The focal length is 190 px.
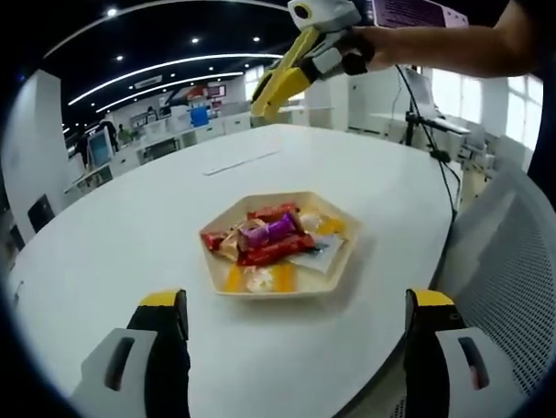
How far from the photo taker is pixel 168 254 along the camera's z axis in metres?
0.275

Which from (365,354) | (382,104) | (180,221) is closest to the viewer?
(365,354)

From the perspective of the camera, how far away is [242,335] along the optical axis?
163 mm

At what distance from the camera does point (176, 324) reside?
0.227ft

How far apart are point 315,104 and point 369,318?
4.873 meters

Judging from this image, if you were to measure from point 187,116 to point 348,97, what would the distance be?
11.793ft

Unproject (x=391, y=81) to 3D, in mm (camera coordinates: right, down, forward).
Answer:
(2549, -2975, 3157)

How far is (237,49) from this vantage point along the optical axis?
13.608ft

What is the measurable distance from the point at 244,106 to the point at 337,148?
397.1cm

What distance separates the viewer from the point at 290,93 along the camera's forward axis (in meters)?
0.180

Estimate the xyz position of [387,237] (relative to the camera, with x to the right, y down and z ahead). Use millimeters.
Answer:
(165, 44, 260)

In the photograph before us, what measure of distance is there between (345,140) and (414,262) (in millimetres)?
686

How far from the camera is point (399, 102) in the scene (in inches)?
127.41

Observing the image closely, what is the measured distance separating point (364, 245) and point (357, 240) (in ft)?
0.042

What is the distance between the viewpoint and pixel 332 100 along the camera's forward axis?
3716 mm

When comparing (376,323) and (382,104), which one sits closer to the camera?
(376,323)

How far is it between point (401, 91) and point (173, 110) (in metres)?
4.459

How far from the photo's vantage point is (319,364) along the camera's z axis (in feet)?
0.427

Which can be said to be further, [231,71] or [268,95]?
[231,71]

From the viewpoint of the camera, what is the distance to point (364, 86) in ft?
12.352

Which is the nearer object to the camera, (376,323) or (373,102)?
(376,323)

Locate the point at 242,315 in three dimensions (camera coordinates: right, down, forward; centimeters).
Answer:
(-4.0, 11.5, 18.5)

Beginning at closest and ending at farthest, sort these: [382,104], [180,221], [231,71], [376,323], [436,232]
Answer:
1. [376,323]
2. [436,232]
3. [180,221]
4. [382,104]
5. [231,71]
